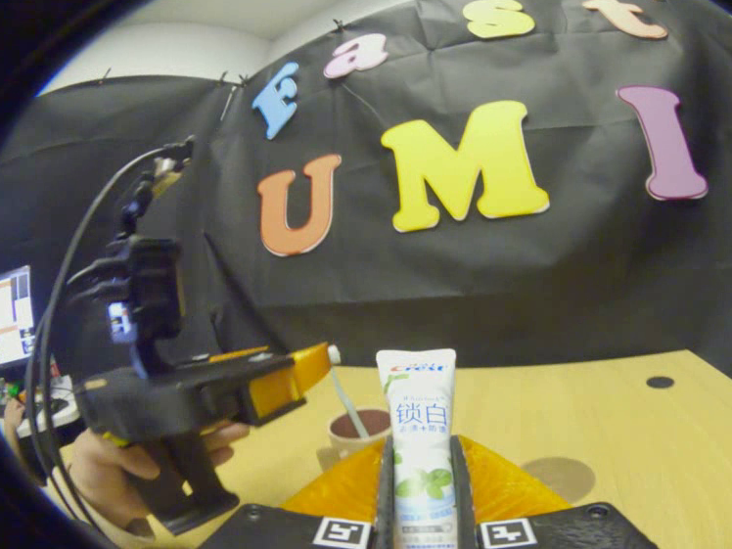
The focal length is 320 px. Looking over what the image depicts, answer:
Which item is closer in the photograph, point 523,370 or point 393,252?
point 523,370

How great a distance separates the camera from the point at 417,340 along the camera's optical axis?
0.676 metres

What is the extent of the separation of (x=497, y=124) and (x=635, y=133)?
0.309 metres

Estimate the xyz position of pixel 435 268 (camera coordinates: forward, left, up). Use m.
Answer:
(0.654, -0.147, 0.015)

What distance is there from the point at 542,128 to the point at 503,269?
0.367m

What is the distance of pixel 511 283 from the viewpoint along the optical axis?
56.5cm

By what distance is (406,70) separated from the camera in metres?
0.742

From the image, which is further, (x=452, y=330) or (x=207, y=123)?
(x=207, y=123)

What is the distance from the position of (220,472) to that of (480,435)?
15.07 inches

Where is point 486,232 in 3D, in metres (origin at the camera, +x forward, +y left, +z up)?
(0.601, -0.241, 0.101)

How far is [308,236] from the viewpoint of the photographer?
87.7 cm

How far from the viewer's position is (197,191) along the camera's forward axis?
1.302 metres

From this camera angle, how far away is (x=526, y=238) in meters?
0.550

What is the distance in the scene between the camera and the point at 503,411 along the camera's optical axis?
39.7cm

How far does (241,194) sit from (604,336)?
1.260 metres

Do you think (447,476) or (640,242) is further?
(640,242)

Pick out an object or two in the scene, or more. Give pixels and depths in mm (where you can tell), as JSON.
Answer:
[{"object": "lit monitor", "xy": [1, 317]}, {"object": "white toothpaste tube", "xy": [419, 400], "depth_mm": 130}, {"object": "wooden table", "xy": [681, 449]}, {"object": "round brown coaster", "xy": [559, 477], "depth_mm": 214}]

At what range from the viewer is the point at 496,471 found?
3.44 inches
